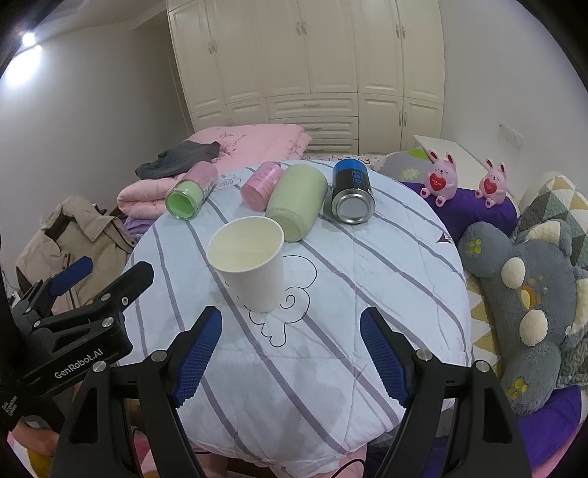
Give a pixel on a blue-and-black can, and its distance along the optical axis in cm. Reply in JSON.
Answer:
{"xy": [350, 193], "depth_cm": 30.6}

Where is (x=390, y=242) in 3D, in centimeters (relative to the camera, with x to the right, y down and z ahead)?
(14.2, -1.3, 30.2)

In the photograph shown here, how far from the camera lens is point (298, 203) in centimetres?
30.0

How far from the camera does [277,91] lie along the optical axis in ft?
5.378

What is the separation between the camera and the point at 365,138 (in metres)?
1.809

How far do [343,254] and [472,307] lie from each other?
568 mm

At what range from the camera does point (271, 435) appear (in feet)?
0.500

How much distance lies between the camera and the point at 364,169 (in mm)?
358

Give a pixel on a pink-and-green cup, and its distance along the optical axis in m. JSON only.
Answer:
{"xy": [186, 193], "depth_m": 0.376}

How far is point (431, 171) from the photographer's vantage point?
57.7 cm

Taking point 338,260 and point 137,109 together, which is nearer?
point 338,260

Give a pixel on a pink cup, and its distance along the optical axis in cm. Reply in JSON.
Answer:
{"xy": [262, 182], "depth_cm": 36.4}

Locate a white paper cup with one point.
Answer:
[250,264]

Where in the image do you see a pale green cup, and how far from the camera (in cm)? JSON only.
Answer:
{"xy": [297, 200], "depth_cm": 30.1}

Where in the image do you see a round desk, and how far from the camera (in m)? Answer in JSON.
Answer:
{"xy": [386, 264], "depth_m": 0.275}

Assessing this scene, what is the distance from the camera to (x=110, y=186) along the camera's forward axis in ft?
6.404

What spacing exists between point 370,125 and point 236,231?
2001mm

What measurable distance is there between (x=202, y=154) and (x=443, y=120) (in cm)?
199.7

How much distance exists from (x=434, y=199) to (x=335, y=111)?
153.0 cm

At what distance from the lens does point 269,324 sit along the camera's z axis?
23.9 centimetres

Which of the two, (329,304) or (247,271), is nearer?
(247,271)

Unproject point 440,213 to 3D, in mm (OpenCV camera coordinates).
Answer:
(472, -120, 595)

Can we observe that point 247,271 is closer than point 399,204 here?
Yes
